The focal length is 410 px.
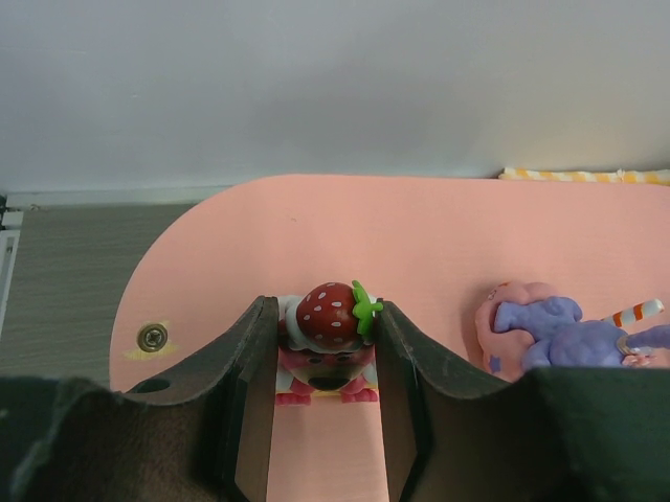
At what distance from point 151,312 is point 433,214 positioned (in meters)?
0.155

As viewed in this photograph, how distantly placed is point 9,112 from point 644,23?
72.1 cm

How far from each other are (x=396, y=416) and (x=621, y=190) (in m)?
0.253

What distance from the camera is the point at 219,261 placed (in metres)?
0.204

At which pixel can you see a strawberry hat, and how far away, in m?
(330, 319), 0.131 m

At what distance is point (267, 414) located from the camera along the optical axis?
0.368 feet

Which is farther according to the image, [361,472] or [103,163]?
[103,163]

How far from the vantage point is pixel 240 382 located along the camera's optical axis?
7.9 centimetres

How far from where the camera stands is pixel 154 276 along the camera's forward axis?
197mm

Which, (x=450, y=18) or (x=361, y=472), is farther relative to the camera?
(x=450, y=18)

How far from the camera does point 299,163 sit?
0.619 m

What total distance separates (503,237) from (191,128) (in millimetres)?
427

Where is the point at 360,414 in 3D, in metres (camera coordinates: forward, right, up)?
(0.182, 0.011, -0.072)

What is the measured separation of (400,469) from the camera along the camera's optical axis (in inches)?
3.51

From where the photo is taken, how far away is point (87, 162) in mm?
553

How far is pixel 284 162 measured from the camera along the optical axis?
2.005ft

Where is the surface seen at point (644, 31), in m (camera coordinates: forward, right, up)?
(0.468, 0.355, 0.255)

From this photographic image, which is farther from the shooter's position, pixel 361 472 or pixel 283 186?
pixel 283 186
